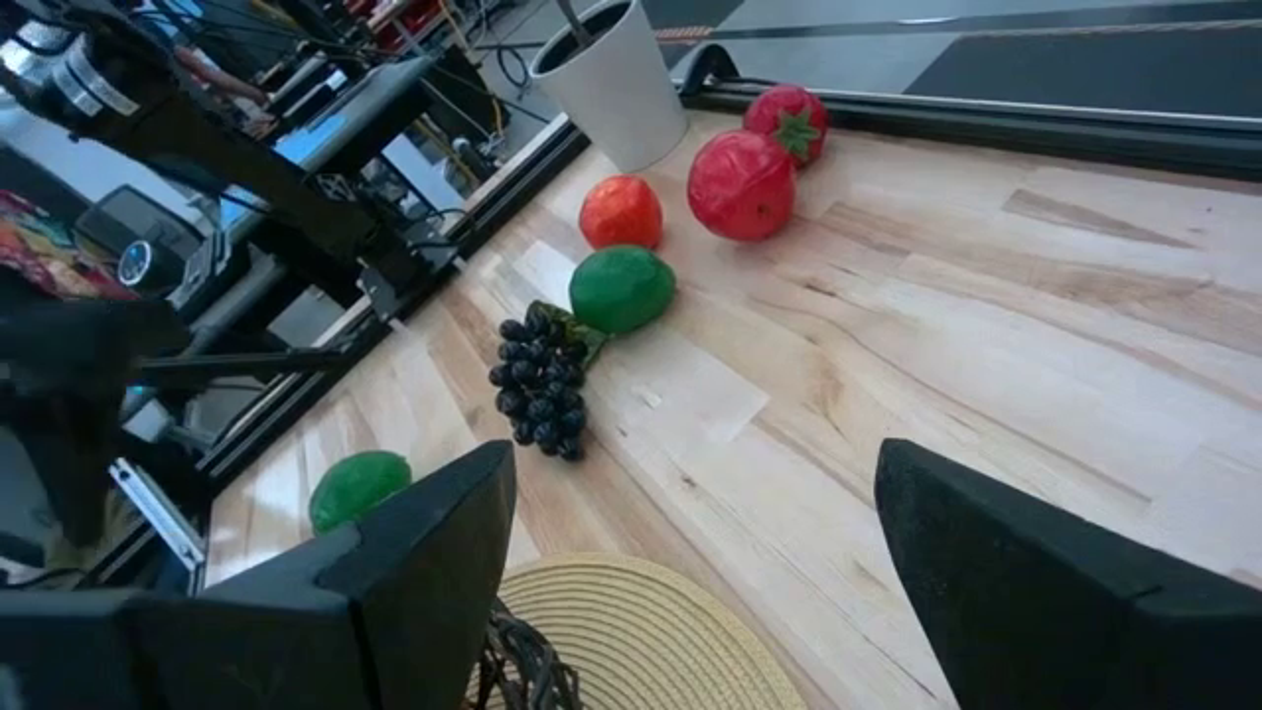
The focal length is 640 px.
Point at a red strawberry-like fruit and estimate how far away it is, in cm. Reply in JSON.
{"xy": [785, 115], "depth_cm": 49.6}
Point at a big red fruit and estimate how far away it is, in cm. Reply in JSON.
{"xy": [742, 164], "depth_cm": 45.9}
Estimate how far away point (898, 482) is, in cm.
9.8
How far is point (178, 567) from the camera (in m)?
0.690
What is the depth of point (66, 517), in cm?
28.0
